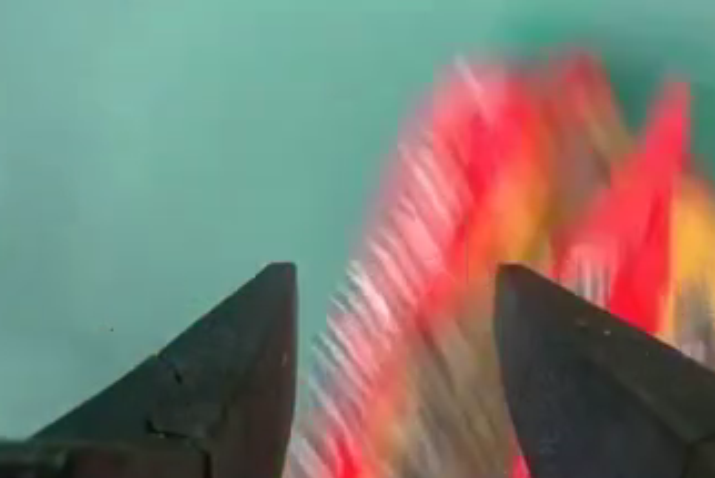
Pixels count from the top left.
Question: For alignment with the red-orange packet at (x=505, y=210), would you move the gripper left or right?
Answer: right

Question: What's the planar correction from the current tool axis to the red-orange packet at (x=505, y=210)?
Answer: 3.8 centimetres right, then 2.4 centimetres down

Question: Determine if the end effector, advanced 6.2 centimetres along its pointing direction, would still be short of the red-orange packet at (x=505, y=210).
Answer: yes

